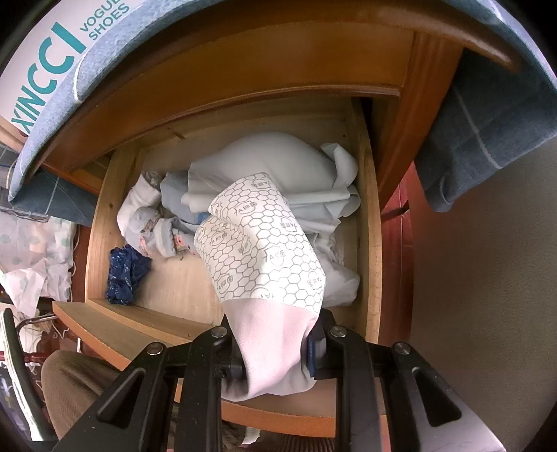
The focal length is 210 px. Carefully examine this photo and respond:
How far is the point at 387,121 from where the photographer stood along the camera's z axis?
13.0 centimetres

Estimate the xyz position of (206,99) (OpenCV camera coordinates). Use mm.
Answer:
(-46, -87, 112)

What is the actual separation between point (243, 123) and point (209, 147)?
60 millimetres

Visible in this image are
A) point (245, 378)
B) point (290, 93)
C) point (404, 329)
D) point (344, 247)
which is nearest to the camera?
point (245, 378)

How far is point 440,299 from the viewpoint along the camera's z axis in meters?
0.221

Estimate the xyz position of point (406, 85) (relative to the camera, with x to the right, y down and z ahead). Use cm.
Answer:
(7.3, -8.5, 8.2)

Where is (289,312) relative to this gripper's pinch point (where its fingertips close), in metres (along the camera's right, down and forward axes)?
(0.004, -0.005, -0.046)

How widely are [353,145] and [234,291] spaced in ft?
0.618

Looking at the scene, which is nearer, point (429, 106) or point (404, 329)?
point (429, 106)

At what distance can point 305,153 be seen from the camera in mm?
190

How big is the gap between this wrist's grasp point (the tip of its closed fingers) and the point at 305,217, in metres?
0.072

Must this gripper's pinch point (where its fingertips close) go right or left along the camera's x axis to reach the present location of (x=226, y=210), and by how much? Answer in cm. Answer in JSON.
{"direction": "left", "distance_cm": 2.8}

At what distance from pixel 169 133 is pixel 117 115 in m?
0.203

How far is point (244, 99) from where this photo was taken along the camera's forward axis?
11.5cm

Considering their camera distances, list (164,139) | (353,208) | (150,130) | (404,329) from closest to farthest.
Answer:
1. (150,130)
2. (353,208)
3. (164,139)
4. (404,329)

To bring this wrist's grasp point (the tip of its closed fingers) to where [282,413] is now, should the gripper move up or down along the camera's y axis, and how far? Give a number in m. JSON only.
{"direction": "down", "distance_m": 0.054}

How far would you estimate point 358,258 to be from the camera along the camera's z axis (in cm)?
19.6

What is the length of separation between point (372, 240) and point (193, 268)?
20.3cm

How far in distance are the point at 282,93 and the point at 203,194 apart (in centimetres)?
11.2

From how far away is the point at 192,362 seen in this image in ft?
0.202

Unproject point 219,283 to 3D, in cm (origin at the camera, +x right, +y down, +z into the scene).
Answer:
(-2.7, 2.3, 9.7)

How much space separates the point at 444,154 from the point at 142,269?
0.347m

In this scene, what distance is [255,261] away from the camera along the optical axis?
0.301 feet

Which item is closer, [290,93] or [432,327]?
[290,93]

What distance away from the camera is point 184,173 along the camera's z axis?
0.238m

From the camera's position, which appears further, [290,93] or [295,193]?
[295,193]

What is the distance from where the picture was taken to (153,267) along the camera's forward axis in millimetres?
262
